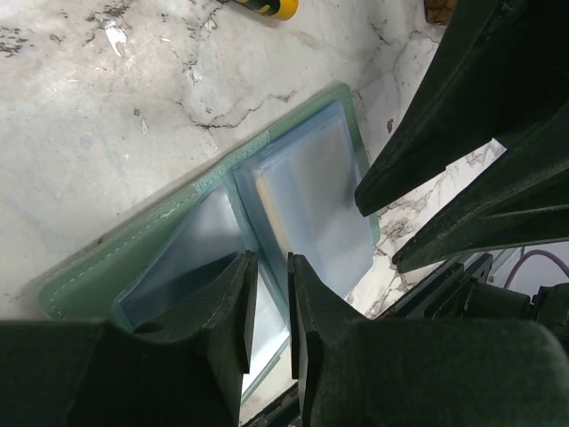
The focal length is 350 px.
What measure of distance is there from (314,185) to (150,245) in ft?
0.244

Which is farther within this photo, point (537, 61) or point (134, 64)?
point (537, 61)

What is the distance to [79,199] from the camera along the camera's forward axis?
104mm

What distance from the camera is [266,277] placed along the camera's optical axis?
16.0 cm

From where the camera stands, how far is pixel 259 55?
0.465 ft

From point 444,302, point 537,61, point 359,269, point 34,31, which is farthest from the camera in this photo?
point 444,302

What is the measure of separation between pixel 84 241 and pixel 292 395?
0.513 ft

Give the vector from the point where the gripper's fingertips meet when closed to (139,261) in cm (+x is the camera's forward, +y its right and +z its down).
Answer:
(-3.2, -4.3, -0.4)

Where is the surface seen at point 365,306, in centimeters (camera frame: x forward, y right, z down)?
(24.7, 5.6, 6.3)

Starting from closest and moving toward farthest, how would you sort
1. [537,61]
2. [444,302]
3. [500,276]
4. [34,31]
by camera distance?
[34,31] < [537,61] < [444,302] < [500,276]

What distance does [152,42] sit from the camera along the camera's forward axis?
11.1 cm

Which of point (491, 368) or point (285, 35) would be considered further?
point (285, 35)

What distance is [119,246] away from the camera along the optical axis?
0.369ft

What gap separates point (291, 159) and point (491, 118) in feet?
0.312

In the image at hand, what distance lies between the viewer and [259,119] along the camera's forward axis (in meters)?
0.148

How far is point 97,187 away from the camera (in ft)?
0.350

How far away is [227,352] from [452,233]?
94 millimetres

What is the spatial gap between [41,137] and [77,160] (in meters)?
0.011

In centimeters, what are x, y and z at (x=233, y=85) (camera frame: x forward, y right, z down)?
(13.5, -2.1, -5.1)

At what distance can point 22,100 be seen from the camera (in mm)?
90

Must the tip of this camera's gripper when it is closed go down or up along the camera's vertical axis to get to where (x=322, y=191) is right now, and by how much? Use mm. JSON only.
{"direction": "up", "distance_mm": 31}

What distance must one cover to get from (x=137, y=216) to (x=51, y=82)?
0.149ft

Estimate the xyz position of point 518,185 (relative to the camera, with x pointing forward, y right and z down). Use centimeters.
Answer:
(11.2, 7.5, -1.1)

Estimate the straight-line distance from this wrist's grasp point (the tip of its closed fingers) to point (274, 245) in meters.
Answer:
0.007

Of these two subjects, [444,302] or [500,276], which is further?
[500,276]

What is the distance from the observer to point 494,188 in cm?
11.7

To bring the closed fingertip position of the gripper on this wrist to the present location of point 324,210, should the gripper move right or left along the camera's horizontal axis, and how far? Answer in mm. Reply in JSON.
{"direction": "right", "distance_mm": 24}
